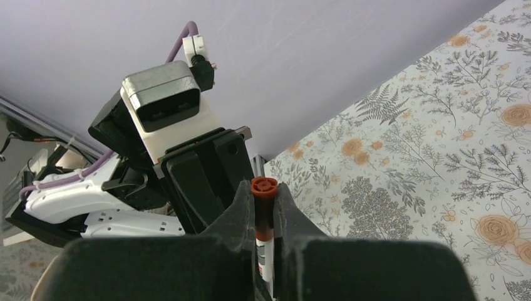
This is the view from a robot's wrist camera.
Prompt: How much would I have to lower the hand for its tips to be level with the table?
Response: 32.9cm

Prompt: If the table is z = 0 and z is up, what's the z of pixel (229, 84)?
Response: 21.1cm

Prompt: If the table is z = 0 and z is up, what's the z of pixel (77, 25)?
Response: 49.3cm

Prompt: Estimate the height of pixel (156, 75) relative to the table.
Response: 39.7cm

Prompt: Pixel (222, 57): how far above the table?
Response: 26.6cm

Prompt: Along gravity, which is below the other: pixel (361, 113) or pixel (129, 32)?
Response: pixel (361, 113)

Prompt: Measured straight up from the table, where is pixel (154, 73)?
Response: 39.9cm

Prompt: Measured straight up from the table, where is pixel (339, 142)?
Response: 0.0cm

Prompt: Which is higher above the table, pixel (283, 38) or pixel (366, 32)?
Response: pixel (283, 38)

